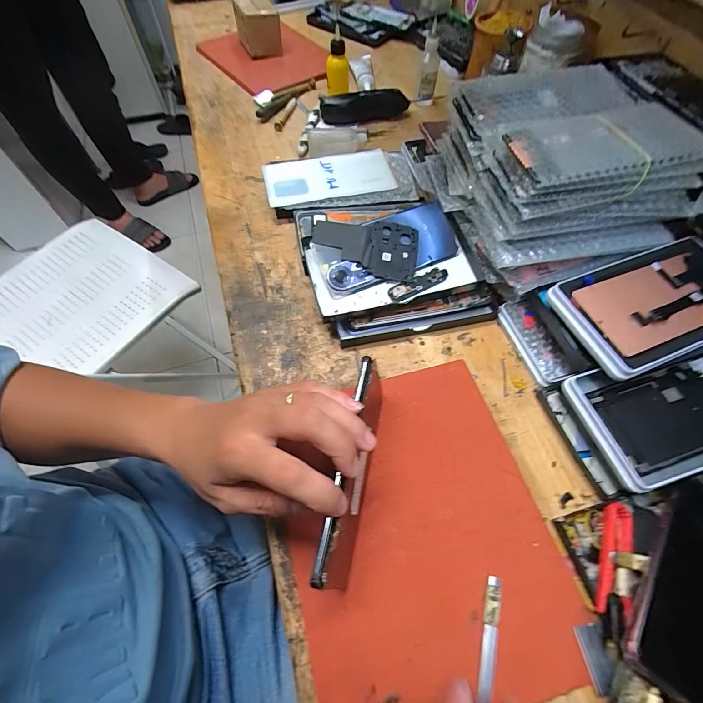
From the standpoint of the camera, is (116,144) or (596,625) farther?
(116,144)

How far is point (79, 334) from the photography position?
69.8 cm

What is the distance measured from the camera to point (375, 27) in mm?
643

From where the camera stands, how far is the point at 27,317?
696 mm

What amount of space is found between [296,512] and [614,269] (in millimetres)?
345

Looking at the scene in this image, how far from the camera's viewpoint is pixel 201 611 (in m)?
0.357

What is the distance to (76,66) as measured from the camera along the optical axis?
3.218 ft

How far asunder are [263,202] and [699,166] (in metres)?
0.442

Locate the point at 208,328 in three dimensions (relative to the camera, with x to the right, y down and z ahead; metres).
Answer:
(-0.479, -0.077, 1.200)

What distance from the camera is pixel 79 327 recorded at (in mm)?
702

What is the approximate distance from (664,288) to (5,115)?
1.412 m

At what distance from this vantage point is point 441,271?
387 millimetres

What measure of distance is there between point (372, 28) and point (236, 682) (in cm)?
96.2

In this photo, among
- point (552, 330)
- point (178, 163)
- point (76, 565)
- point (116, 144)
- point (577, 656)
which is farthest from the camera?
point (178, 163)

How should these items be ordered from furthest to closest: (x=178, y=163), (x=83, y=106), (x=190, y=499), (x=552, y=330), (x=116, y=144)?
(x=178, y=163)
(x=116, y=144)
(x=83, y=106)
(x=190, y=499)
(x=552, y=330)

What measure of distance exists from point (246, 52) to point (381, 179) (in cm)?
41.6

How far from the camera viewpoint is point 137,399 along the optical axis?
30.6cm

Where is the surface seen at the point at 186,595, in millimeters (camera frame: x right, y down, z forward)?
(-161, 238, 349)

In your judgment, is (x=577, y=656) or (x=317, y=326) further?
(x=317, y=326)

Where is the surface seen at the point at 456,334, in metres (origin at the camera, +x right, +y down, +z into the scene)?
(0.111, -0.018, 0.381)

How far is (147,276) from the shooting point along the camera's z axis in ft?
2.442

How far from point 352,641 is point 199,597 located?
0.192m

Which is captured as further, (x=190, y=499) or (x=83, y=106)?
(x=83, y=106)
